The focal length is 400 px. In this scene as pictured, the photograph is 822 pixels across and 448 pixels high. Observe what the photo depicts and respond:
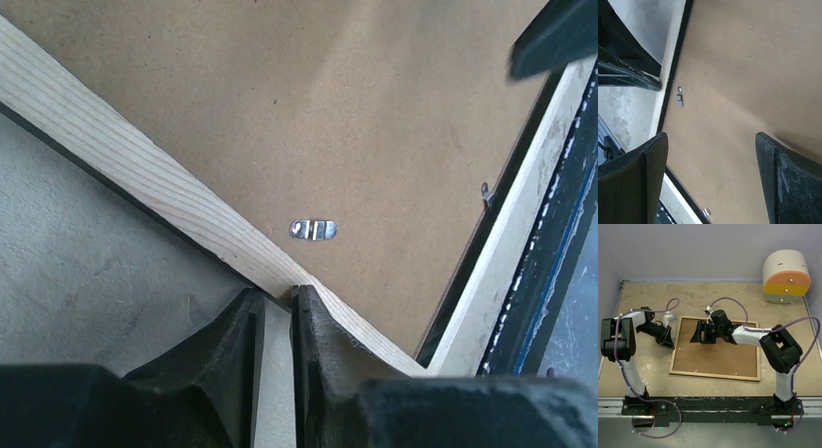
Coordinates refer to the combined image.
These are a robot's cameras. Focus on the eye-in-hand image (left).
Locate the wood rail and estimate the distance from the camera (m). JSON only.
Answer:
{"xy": [113, 153], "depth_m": 0.107}

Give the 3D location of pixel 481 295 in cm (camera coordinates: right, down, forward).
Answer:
(13.6, 5.3, 29.7)

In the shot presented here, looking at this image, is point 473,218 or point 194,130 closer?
point 194,130

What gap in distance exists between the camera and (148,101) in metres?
0.116

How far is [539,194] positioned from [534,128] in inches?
3.19

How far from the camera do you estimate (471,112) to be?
230 mm

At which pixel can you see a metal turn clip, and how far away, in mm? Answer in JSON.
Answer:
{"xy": [314, 229], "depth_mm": 165}

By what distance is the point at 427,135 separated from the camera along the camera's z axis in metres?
0.205

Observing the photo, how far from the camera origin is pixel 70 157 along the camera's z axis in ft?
0.352

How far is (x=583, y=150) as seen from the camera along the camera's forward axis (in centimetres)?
38.3

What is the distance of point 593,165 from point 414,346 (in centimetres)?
31.8

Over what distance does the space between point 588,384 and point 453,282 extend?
1.415 feet

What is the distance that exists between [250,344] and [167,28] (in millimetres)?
92

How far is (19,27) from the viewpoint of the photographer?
97 millimetres

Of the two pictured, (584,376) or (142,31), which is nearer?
(142,31)

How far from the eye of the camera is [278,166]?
14.8 centimetres

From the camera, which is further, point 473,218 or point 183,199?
point 473,218

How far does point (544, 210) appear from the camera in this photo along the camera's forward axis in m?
0.348

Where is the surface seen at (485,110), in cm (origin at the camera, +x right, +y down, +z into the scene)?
(11.2, -6.8, 24.1)
